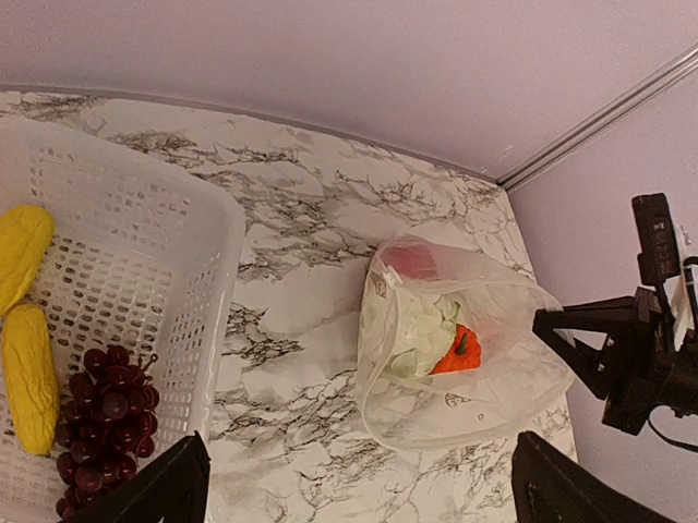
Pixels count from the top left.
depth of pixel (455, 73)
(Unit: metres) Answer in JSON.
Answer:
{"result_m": 0.498}
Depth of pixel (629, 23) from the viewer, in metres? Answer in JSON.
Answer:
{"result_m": 0.385}
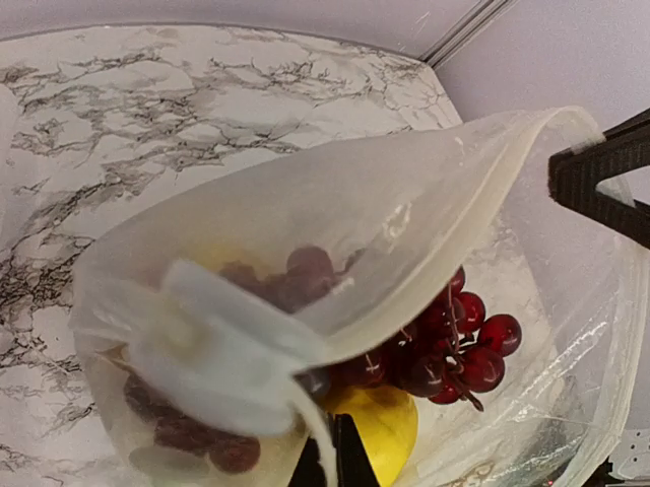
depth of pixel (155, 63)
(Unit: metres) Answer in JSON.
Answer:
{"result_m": 0.308}
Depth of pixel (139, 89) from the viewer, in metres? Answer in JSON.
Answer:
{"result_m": 0.290}
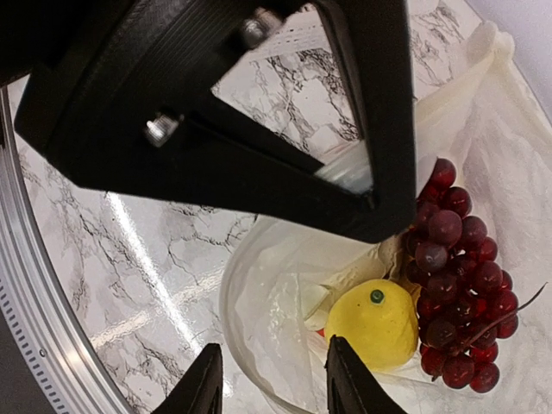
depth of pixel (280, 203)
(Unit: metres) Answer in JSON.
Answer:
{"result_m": 0.064}
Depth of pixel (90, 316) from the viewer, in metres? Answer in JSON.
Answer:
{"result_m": 0.286}
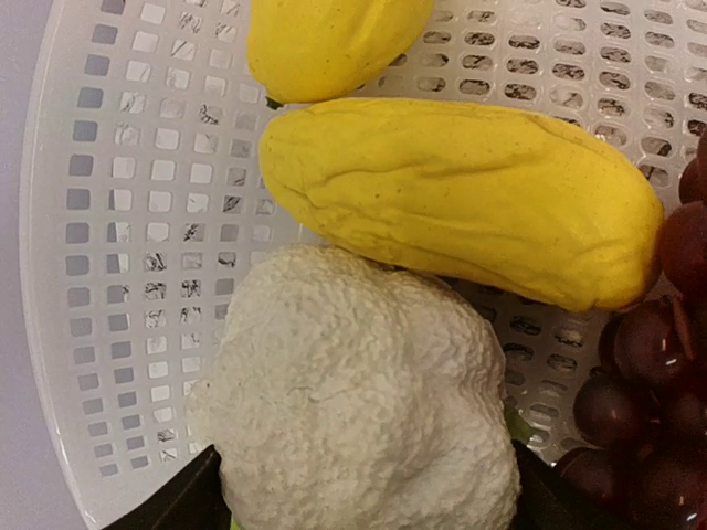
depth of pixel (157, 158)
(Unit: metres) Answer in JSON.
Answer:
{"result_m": 0.108}
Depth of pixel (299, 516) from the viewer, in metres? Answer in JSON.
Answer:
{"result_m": 0.064}
